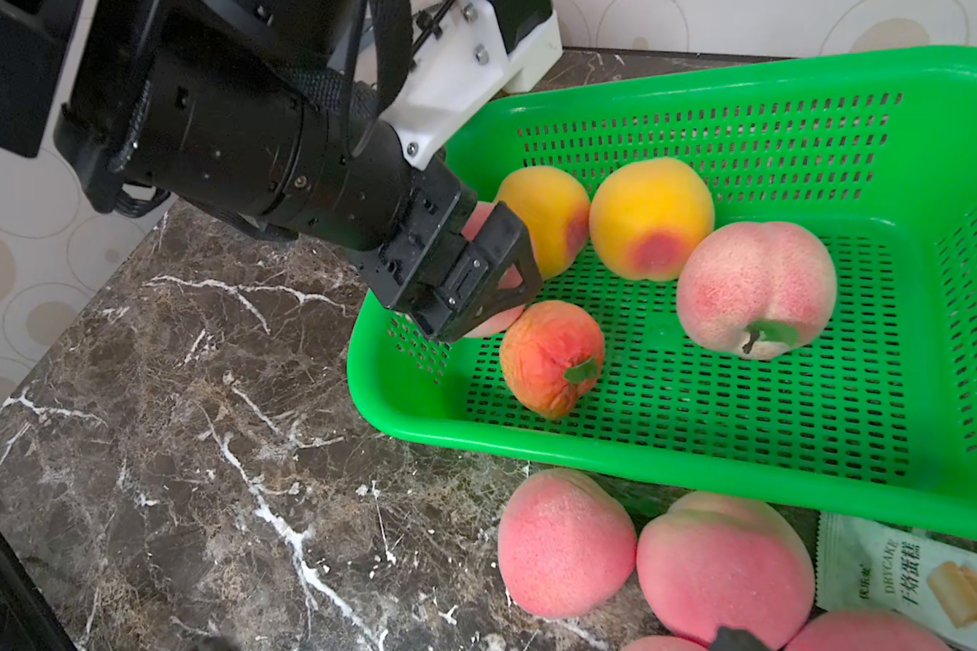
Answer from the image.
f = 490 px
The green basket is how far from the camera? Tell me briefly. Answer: Close to 25.8 cm.
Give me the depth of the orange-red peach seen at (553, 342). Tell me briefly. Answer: It's roughly 30.4 cm from the lens.
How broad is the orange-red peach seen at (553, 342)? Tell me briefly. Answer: I'd put it at 6.7 cm.
